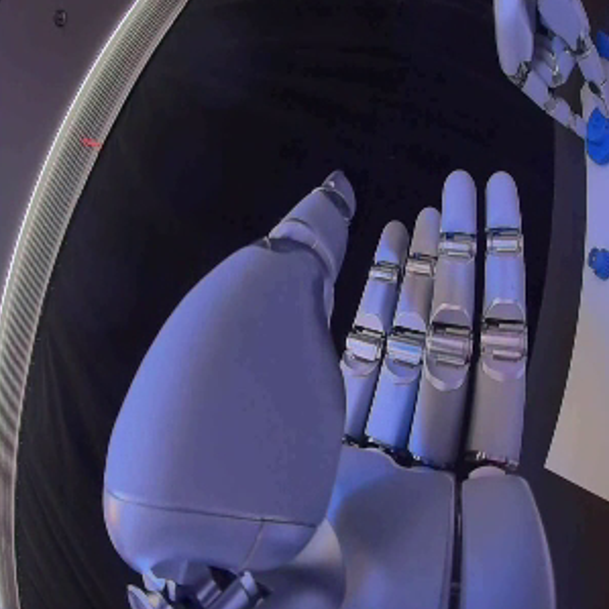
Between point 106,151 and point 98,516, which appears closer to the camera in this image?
point 98,516

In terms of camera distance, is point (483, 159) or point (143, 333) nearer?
point (483, 159)

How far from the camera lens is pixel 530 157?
51.2 centimetres

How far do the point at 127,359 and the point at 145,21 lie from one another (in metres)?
1.243

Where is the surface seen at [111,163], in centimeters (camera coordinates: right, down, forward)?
(-81.1, -45.6, 93.1)

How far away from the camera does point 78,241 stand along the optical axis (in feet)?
2.996

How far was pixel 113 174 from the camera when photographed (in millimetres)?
912

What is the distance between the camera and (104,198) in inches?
35.49

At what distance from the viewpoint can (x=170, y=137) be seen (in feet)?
2.757

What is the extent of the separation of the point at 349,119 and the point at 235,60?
50.4 cm

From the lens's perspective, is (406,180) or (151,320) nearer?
(406,180)

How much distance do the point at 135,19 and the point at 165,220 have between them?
93.3 cm

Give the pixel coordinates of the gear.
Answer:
[603,129]

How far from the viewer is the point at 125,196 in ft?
2.824

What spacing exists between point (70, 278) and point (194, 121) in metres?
0.721

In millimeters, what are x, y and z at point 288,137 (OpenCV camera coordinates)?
(-45, -363, 699)

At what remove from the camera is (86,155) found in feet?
3.098

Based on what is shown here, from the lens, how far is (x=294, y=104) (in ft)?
2.338
